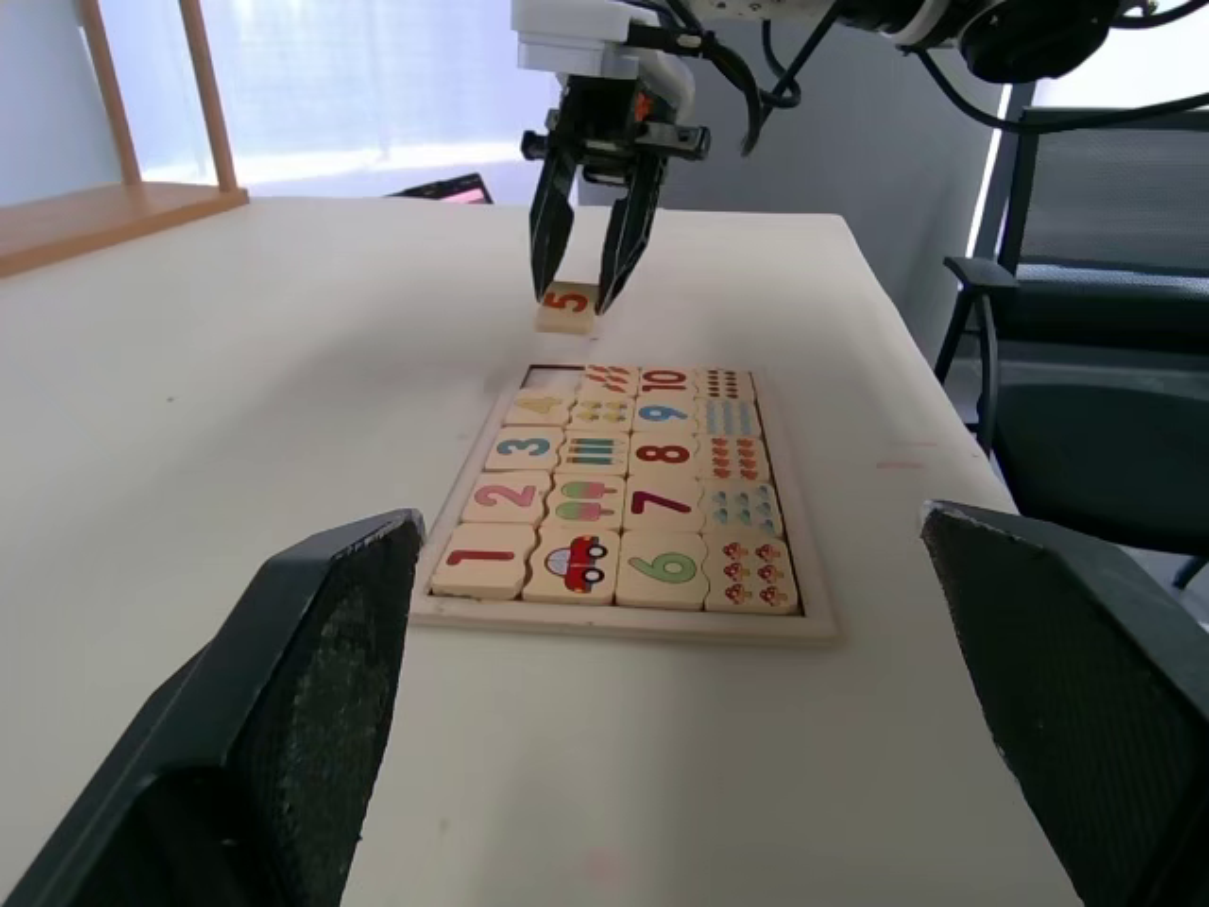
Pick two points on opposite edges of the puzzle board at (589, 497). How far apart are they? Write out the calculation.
Actual size ≈ 12.9 cm
Endpoints: (454, 490), (805, 509)
Size in the image = √((805 - 454)² + (509 - 490)²) = 352 px
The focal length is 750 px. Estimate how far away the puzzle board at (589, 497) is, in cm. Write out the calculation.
Depth = focal length · actual size / size in the image = 750 · 12.9 / 352 = 27.5 cm
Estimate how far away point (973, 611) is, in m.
0.090
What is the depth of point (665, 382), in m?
0.363
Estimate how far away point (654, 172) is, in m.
0.388
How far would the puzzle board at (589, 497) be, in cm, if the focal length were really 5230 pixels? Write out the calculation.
Depth = focal length · actual size / size in the image = 5230 · 12.9 / 352 = 191.7 cm
